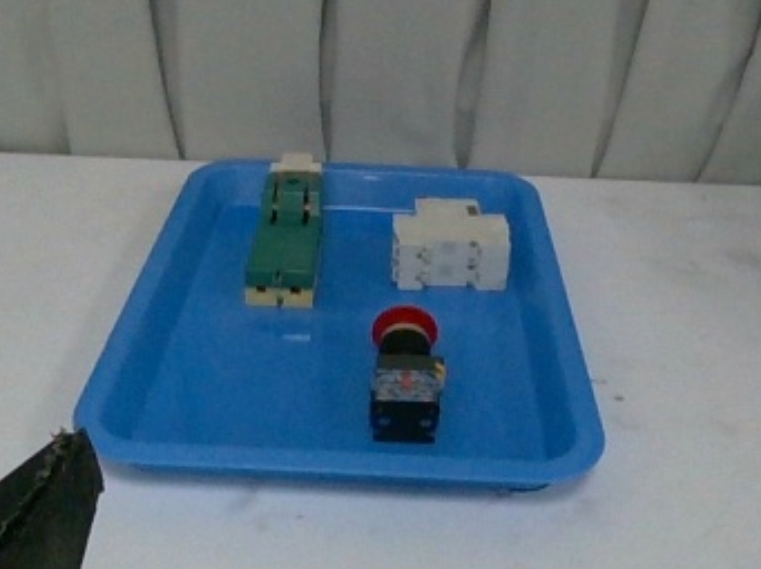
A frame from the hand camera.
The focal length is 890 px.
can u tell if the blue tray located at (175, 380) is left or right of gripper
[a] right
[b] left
[b]
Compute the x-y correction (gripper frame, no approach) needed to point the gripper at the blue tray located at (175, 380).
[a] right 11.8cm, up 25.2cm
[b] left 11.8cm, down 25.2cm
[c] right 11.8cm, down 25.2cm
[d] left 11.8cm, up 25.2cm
[b]
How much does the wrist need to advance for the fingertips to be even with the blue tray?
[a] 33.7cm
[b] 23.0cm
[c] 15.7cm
[a]
